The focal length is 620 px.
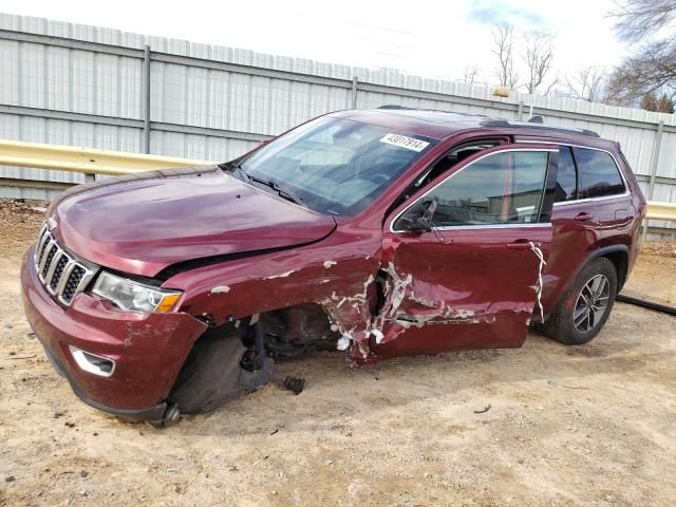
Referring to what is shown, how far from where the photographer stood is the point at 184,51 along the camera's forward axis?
1020 centimetres

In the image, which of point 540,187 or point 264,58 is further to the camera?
point 264,58

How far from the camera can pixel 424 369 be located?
4535 mm

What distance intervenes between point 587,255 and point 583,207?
41cm

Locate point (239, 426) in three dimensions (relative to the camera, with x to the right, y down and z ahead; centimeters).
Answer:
(-55, 95, 341)

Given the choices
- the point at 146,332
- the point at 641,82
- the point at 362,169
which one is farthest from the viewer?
the point at 641,82

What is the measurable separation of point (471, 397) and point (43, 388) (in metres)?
2.69

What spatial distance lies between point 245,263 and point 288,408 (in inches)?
40.6

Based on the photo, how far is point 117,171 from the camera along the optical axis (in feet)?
26.1

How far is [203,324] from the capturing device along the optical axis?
3031 mm

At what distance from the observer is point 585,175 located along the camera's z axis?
513 centimetres

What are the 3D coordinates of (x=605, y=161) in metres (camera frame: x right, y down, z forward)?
(2.35, -0.81, 5.42)

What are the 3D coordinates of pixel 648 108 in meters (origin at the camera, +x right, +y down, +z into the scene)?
(13.90, -6.51, 27.67)

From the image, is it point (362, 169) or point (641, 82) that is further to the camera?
point (641, 82)

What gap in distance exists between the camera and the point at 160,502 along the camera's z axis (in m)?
2.72

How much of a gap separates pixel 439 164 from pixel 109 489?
2685 millimetres

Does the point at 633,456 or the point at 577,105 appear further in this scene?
the point at 577,105

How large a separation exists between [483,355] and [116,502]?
3.17 meters

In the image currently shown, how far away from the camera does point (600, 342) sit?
5.76 m

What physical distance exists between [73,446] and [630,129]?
44.3ft

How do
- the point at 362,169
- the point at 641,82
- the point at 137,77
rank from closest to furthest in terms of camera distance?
the point at 362,169 < the point at 137,77 < the point at 641,82

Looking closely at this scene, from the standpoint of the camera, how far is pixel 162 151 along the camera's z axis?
413 inches

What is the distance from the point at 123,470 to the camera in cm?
291
